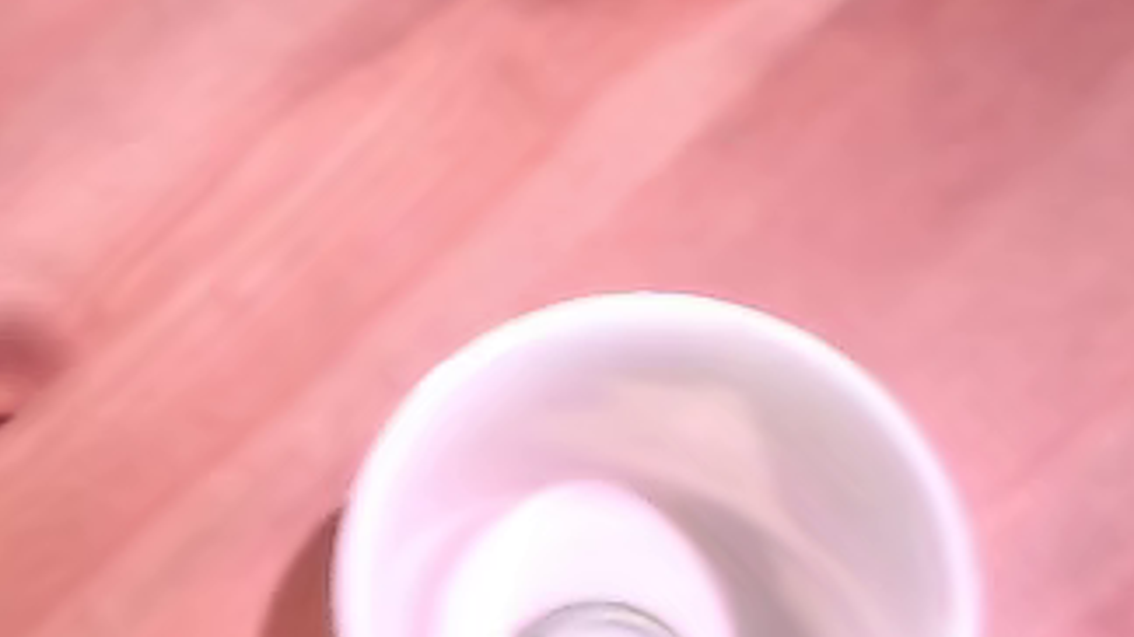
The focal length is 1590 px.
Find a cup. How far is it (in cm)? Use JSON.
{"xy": [694, 404], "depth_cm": 23.1}
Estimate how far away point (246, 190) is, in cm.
29.8
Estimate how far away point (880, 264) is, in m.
0.30
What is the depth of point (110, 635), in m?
0.28
